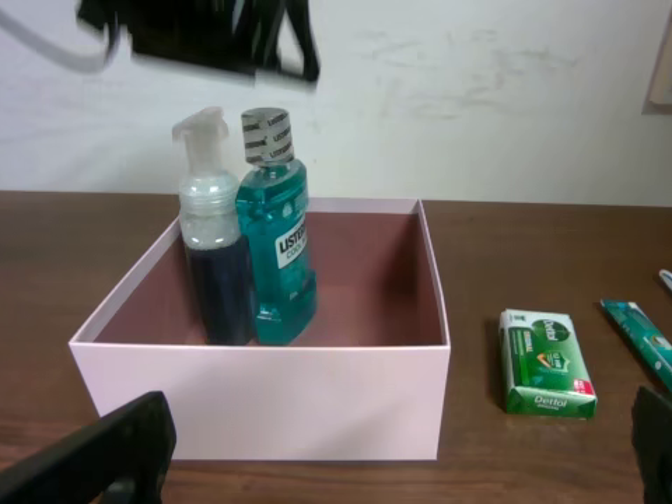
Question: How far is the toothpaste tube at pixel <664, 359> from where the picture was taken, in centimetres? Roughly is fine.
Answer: It's about 34 centimetres away.

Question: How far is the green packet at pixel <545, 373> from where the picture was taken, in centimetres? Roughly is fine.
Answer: It's about 31 centimetres away.

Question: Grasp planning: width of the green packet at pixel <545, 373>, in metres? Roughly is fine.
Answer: Something like 0.06 metres.

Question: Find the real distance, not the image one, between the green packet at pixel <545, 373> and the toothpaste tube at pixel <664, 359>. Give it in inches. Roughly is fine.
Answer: Straight line: 4 inches.

